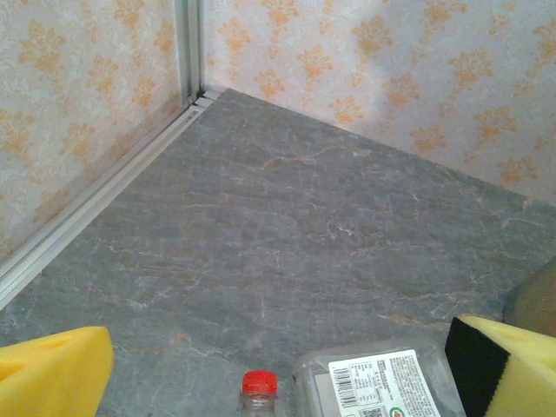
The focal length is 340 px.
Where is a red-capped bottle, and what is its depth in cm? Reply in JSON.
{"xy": [259, 390], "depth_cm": 28.3}
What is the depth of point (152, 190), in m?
0.458
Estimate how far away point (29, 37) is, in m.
0.343
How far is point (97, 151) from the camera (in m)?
0.498
